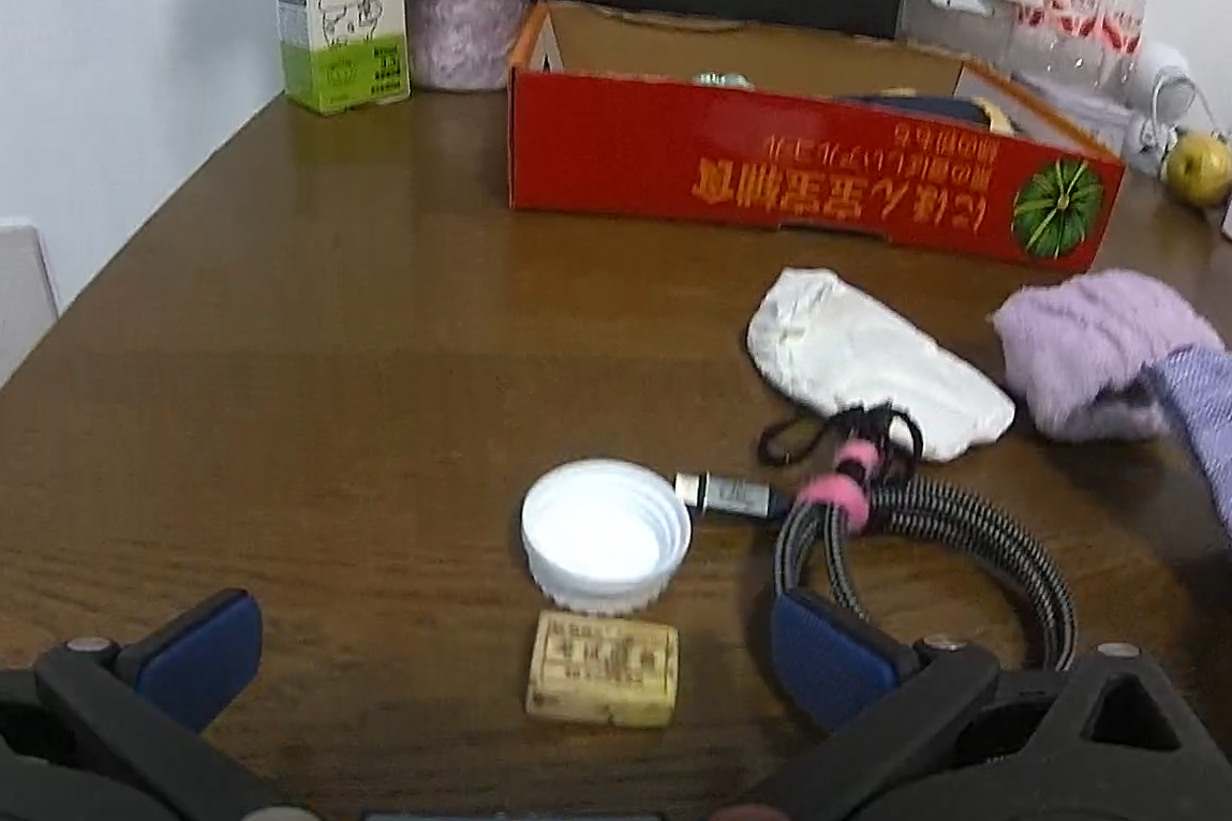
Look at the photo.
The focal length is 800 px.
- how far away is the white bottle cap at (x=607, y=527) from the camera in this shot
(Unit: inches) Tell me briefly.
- From the viewpoint of this photo, the white bottle cap at (x=607, y=527) is 7.4 in away.
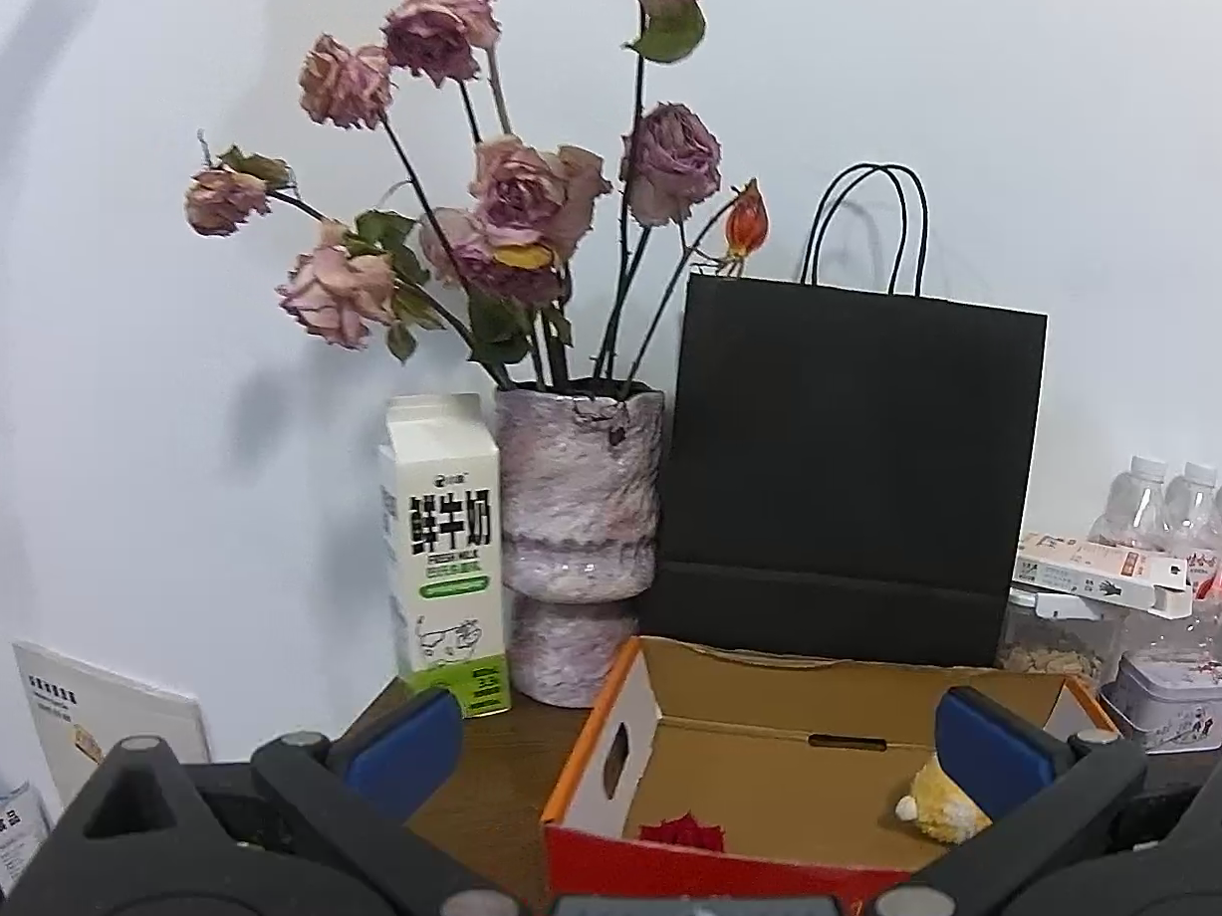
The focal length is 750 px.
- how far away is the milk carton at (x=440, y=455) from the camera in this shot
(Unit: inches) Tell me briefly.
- From the viewpoint of this photo, the milk carton at (x=440, y=455) is 18.4 in away.
